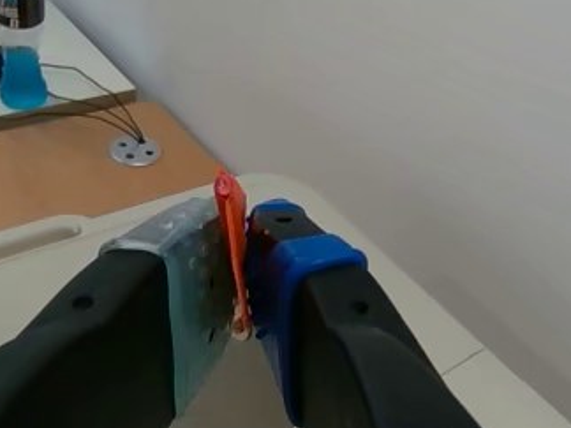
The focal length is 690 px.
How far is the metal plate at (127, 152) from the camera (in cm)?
98.8
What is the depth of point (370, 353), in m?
0.08
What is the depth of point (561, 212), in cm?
61.6
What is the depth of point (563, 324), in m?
0.65
